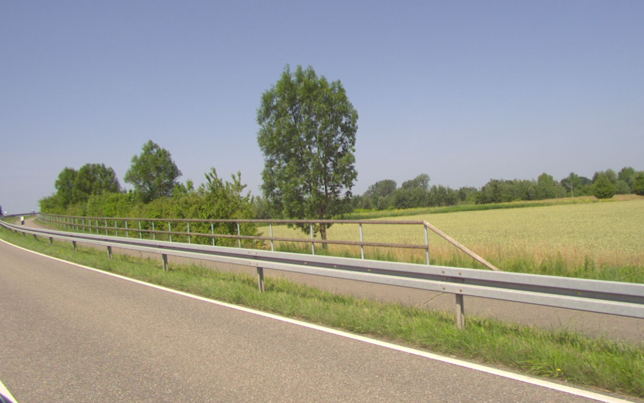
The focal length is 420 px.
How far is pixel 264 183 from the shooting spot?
1577 centimetres

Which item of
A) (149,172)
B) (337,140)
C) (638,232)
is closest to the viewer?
(337,140)

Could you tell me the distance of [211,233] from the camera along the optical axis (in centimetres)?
1695

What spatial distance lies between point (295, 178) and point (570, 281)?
9.26 m

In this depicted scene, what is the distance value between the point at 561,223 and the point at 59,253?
1162 inches

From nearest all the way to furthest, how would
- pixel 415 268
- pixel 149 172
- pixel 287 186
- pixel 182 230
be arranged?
pixel 415 268 → pixel 287 186 → pixel 182 230 → pixel 149 172

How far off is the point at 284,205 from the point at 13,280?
7964 mm

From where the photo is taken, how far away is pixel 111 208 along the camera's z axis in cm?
2992

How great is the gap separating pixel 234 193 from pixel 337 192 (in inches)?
290

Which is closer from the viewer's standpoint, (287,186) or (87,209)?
(287,186)

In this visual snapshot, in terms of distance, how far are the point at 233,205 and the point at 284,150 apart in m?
7.08

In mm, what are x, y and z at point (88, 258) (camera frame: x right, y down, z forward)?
(-6767, 1626, 12781)

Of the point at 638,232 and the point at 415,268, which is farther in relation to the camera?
the point at 638,232

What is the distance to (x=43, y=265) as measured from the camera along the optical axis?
12.1 m

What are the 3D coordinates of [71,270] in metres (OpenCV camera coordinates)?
(-6.28, 1.68, 11.05)

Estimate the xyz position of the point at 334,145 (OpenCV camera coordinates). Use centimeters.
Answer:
(43, -184, 1423)

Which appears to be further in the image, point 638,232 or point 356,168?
point 638,232

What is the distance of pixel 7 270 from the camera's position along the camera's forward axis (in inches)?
449

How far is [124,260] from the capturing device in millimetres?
12060

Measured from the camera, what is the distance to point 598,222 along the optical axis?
27.4 m

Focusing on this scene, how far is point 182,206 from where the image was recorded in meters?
20.9

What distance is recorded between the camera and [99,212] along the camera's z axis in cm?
3110

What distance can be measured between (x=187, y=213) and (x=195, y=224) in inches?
28.0
